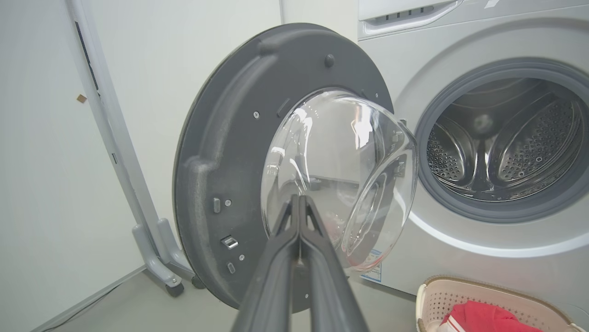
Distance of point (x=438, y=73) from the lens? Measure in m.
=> 0.450
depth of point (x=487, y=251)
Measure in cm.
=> 51.3
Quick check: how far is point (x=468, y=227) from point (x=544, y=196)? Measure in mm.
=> 156
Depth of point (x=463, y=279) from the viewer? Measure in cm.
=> 55.4
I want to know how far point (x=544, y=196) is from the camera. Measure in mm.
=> 440
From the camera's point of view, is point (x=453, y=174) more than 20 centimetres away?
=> yep
